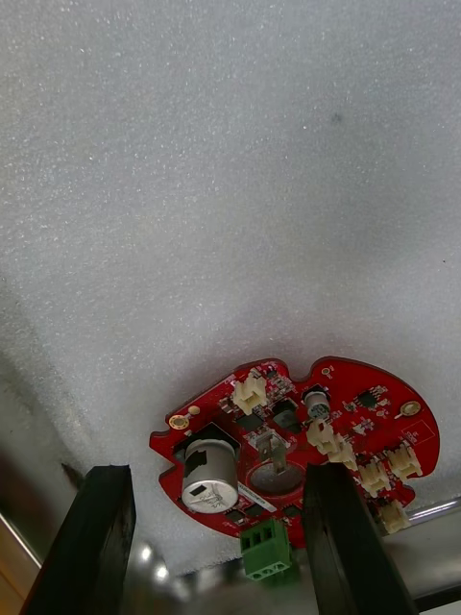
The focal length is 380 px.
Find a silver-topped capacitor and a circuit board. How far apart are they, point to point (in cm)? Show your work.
Silver-topped capacitor: at (210, 475), depth ≈ 10.4 cm
Circuit board: at (369, 413), depth ≈ 11.3 cm
Gap across the image ≈ 4.9 cm
Depth gap = 11.3 - 10.4 = 0.9 cm
Straight-line distance = sqrt(gap across the image^2 + depth gap^2) = sqrt(4.9^2 + 0.9^2) = 5.0 cm
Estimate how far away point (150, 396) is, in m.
0.118
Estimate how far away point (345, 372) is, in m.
0.105
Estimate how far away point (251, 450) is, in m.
0.120
